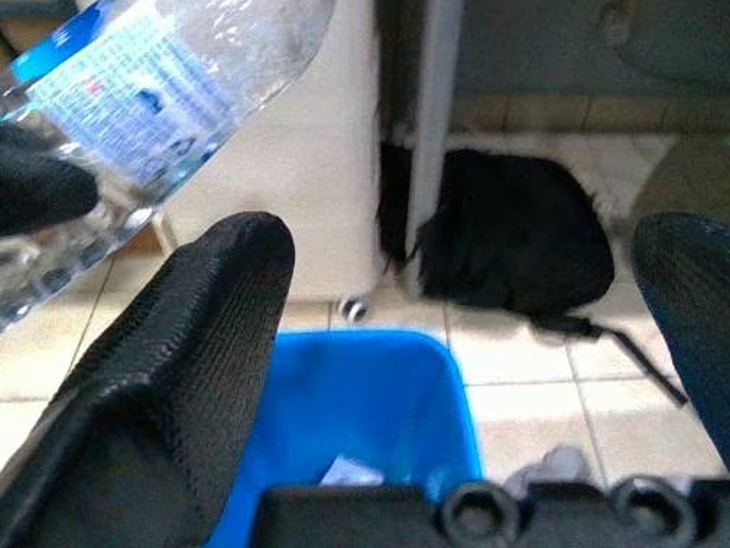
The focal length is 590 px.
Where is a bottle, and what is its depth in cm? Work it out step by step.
Position in the image: (182, 41)
Edges: (85, 9), (200, 168)
Size in the image = √((200 − 85)² + (168 − 9)²) = 196 px
True size ≈ 5.5 cm
Depth = focal length × true size / size in the image = 590 × 5.5 / 196 = 16.6 cm
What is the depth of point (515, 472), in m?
0.796
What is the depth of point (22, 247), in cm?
16.2
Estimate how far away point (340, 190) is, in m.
0.784
